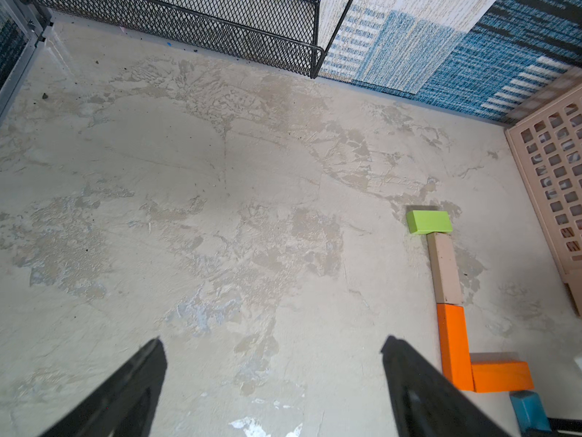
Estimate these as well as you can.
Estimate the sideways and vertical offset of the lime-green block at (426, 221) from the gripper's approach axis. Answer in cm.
Right 20.2 cm, then down 7.8 cm
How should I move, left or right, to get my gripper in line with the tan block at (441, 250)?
Right
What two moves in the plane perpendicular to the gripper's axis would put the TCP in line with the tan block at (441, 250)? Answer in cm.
Right 21.8 cm, then down 10.8 cm
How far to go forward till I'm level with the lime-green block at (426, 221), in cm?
24.4 cm
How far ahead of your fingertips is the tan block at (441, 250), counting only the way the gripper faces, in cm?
22.0 cm
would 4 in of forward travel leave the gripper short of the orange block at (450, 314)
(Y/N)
Y
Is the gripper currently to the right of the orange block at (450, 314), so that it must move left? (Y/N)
N
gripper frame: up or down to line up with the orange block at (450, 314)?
Down
